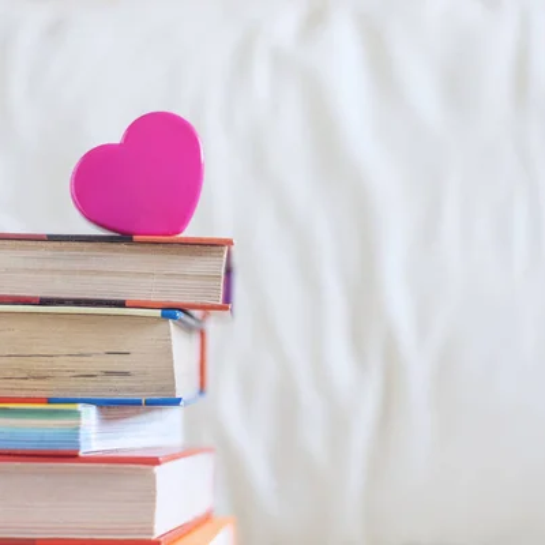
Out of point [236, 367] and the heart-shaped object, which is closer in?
heart-shaped object
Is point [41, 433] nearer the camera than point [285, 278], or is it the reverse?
point [41, 433]
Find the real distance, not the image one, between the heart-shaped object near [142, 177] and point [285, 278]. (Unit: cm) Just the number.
20.1
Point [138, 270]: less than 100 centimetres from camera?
Yep.
